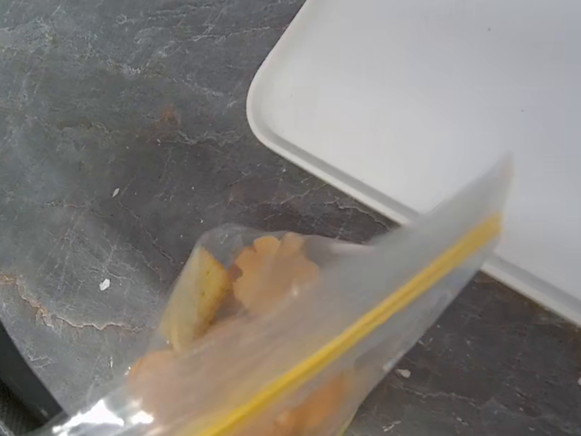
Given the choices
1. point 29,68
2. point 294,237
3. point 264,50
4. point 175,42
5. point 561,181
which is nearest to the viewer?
point 561,181

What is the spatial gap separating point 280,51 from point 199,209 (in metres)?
0.095

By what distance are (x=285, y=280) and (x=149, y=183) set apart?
0.373ft

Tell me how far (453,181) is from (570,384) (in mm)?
85

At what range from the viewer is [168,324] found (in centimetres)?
25.3

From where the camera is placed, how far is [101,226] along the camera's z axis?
29.5 centimetres

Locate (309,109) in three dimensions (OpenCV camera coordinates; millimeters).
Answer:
(7, -55, 273)

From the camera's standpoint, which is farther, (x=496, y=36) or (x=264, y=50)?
(x=264, y=50)

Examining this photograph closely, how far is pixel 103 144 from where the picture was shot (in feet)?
1.050

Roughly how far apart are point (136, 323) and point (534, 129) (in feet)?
0.687

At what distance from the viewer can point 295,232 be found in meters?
0.252

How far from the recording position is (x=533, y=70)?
24.3 centimetres

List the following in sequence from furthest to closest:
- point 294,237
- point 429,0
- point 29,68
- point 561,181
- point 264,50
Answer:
1. point 29,68
2. point 264,50
3. point 429,0
4. point 294,237
5. point 561,181

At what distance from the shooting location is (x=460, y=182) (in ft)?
0.769

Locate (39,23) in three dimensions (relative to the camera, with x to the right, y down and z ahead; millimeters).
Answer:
(-228, -168, 403)

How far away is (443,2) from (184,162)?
0.507 ft

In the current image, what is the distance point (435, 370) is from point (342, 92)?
13.7 cm

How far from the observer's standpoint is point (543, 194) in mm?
223

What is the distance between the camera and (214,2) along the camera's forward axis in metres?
0.331

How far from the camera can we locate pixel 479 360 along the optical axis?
210 mm

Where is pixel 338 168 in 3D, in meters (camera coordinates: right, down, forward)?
(0.021, -0.023, 0.254)

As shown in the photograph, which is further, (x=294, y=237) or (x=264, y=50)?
(x=264, y=50)
